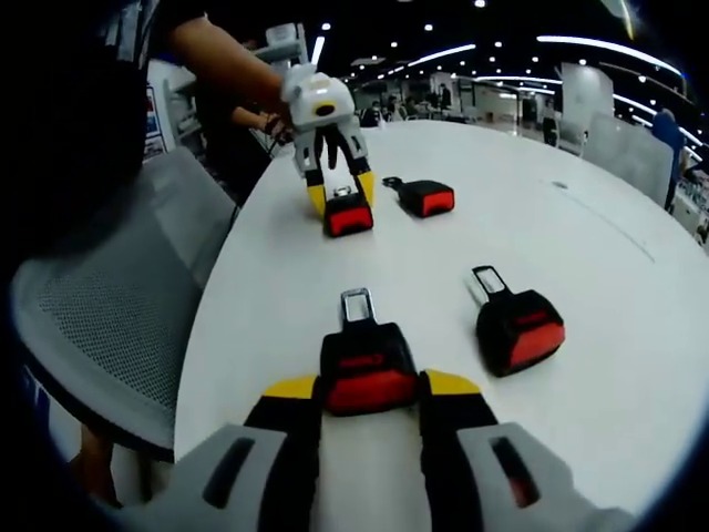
By what amount is the surface at 184,157 deeper than the surface at 171,213, in inches? Use a full sentence.
The depth offset of the surface at 184,157 relative to the surface at 171,213 is 2.0 inches.

Could you check which is nearer to the camera, the surface at 315,251 or the surface at 455,113? Use a full sentence.
Looking at the surface at 315,251 and the surface at 455,113, the camera sits closer to the surface at 315,251.

How far are the surface at 352,191 and the surface at 403,354 from each other, in inches? Use a full sentence.
Going straight from the surface at 352,191 to the surface at 403,354 covers 12.3 inches.

Checking: how far is the surface at 171,213 from the surface at 455,113, in inches? Use a full sentence.
The segment joining the surface at 171,213 and the surface at 455,113 has a length of 261.0 inches.

Distance of the surface at 412,439 from the lens, in inches? Use a full sentence.
From where the picture was taken, the surface at 412,439 is about 3.8 inches away.

dist the surface at 412,439 to the surface at 315,251, in inches? Use a full sentence.
The distance from the surface at 412,439 to the surface at 315,251 is 7.8 inches.

Tell which is farther away: the surface at 352,191 or the surface at 403,354. Use a full sentence.
From the camera's viewpoint, the farther of the surface at 352,191 and the surface at 403,354 is the surface at 352,191.

